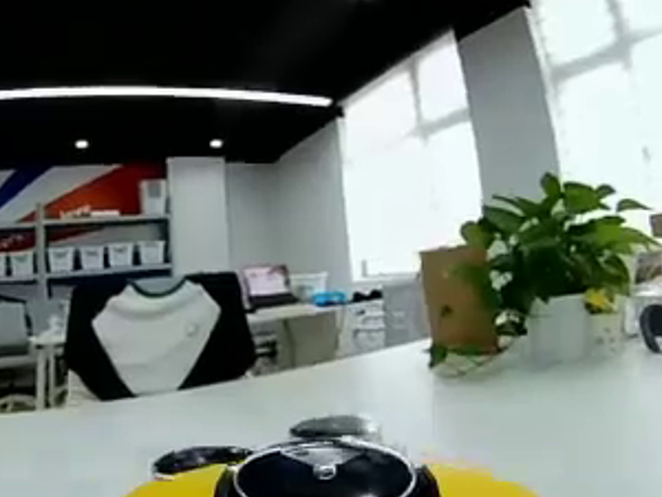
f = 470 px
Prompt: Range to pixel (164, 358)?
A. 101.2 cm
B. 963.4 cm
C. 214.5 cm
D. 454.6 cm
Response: A.

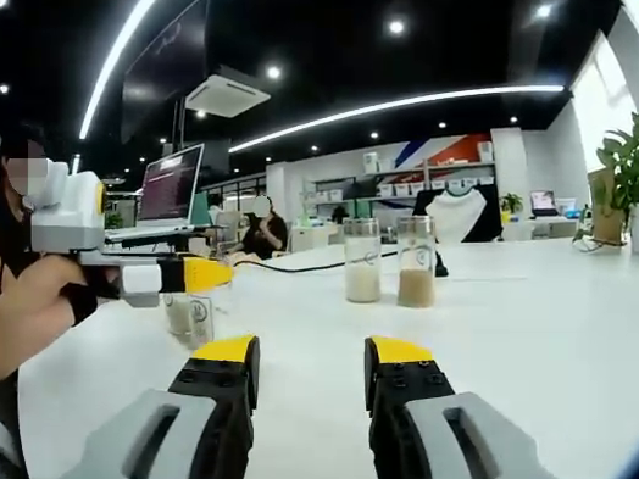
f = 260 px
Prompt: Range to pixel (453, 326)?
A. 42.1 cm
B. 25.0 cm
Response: B.

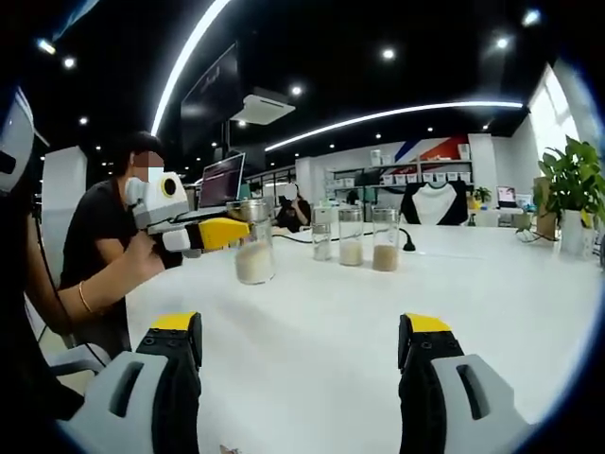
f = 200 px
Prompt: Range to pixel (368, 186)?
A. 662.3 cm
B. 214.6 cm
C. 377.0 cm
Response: C.

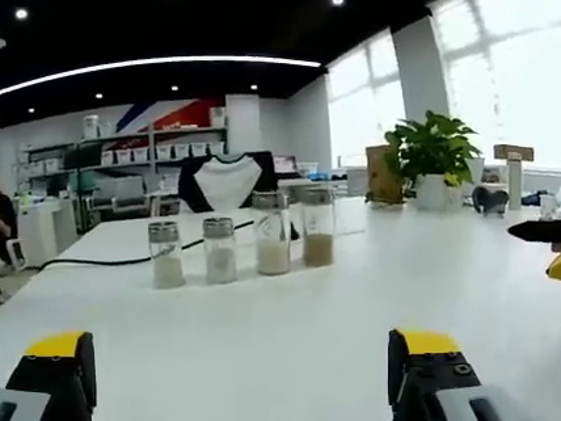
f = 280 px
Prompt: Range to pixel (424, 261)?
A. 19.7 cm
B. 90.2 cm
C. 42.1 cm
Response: C.

